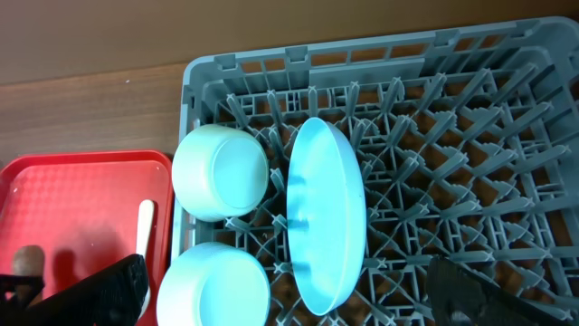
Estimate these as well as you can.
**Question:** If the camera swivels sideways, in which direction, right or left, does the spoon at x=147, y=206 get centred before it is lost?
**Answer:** Left.

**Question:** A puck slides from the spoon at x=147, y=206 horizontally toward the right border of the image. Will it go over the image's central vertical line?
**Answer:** Yes.

